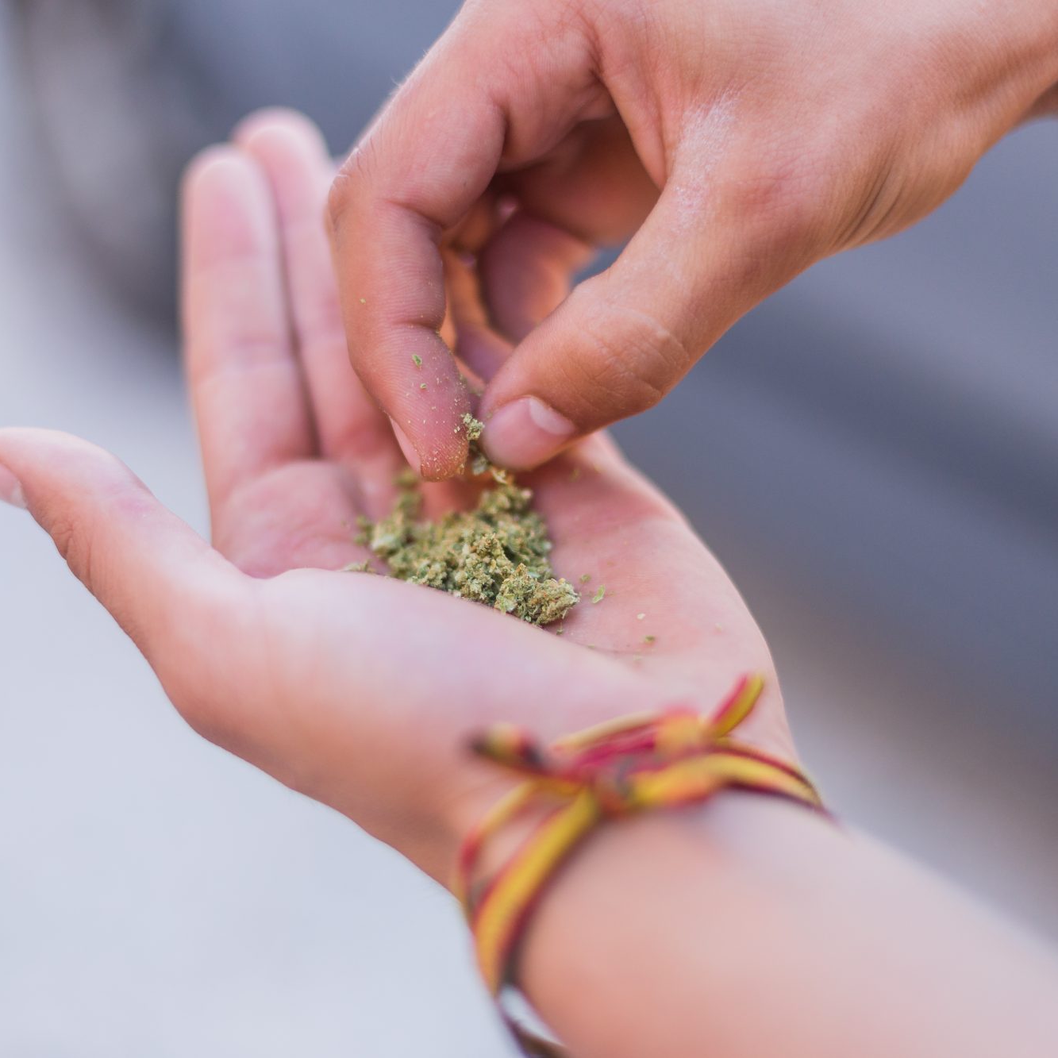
Measured from the camera, the pile of ground herb is 21.1 centimetres away.
